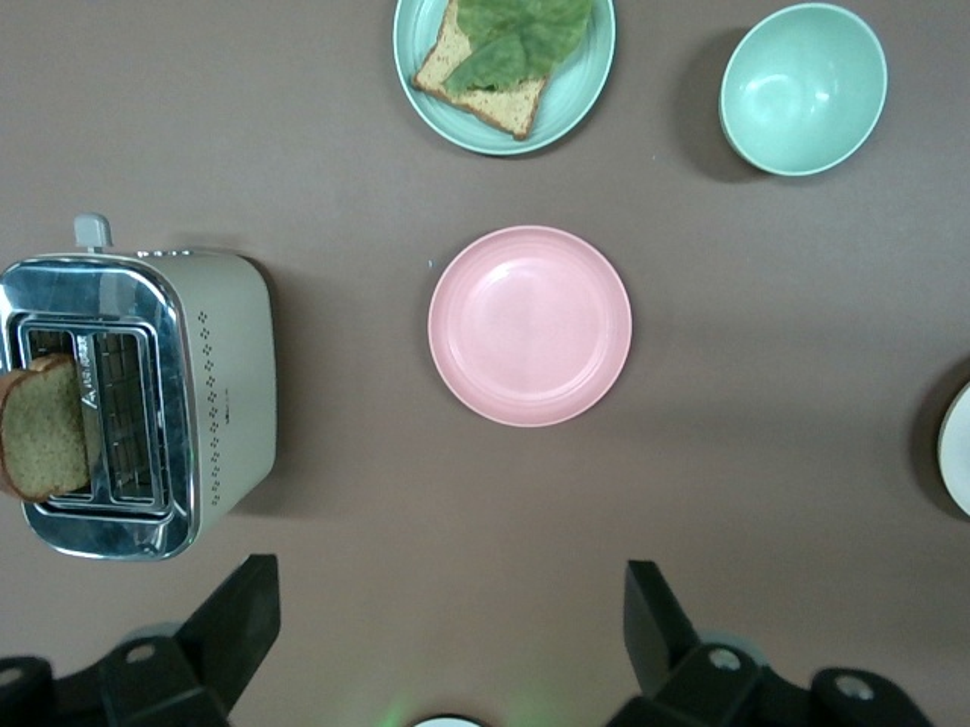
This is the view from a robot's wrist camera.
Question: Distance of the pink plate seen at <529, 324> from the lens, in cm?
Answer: 59.8 centimetres

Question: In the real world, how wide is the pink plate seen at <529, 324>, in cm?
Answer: 20.2 centimetres

